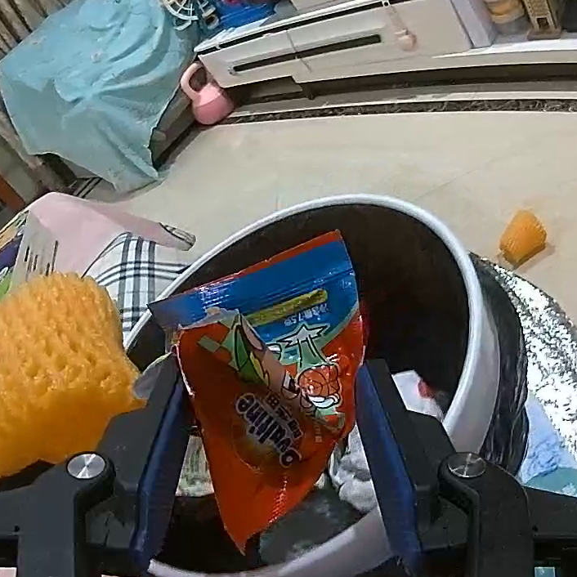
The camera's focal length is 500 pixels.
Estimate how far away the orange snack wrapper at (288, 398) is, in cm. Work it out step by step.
Physical span: about 5.7 cm
Edges: (246, 271), (316, 481)
Apparent span = sqrt((316 - 246)^2 + (481 - 271)^2) = 221 px
Depth = focal length * physical span / apparent span = 500 * 5.7 / 221 = 12.9 cm
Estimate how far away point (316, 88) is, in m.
1.646
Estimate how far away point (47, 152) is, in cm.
225.9
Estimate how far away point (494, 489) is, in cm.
6.6
